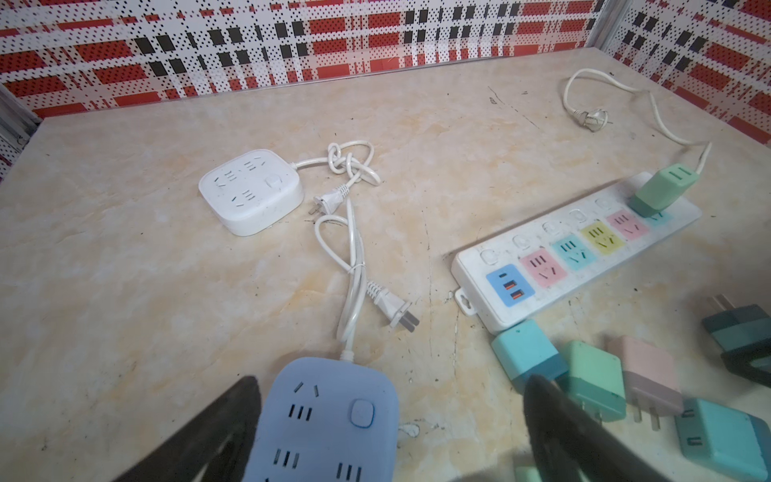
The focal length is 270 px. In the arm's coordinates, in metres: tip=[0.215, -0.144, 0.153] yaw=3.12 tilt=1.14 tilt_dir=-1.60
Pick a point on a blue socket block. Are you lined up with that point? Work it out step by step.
Blue socket block: pixel (329, 417)
Spot straight below the gripper: (385, 428)
Error right in the image ≈ -0.039 m
Error up in the image ≈ 0.005 m
Image right, in the arm's axes = (cos(yaw), sin(yaw)) = (cos(3.12), sin(3.12)) = (-1.000, 0.022)
Image up, in the arm's axes = (-sin(yaw), cos(yaw)) = (-0.022, -1.000)
Move = error right × image right + error up × image up = -0.039 × (-1.000, 0.022) + 0.005 × (-0.022, -1.000) = (0.039, -0.006) m
Goal = tip + move = (0.215, -0.144) + (0.039, -0.006) = (0.254, -0.150) m
Distance to move = √(0.039² + (-0.006)²) = 0.039 m
Lined up (within 0.02 m)? 0.039 ≥ 0.02, so no
